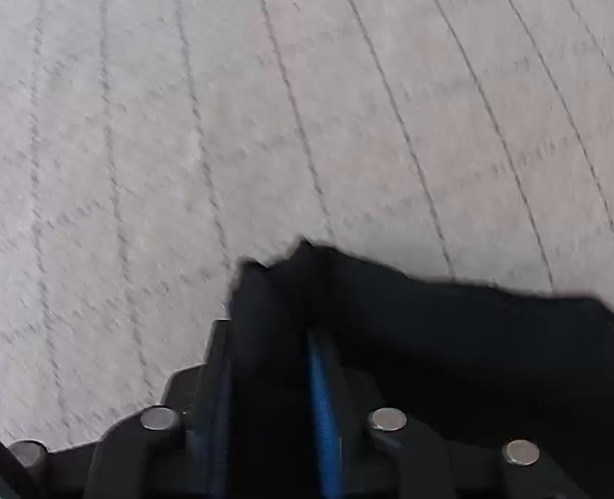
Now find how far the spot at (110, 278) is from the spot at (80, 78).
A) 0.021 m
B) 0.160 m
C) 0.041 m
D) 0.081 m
D

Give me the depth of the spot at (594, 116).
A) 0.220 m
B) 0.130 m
B

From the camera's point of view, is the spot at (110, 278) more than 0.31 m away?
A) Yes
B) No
B

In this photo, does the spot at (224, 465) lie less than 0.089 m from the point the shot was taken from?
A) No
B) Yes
B

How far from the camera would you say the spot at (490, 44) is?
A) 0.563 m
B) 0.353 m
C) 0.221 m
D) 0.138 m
D

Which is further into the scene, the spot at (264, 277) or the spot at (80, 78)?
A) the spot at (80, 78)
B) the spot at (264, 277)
A

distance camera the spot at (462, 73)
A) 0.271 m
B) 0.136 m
B

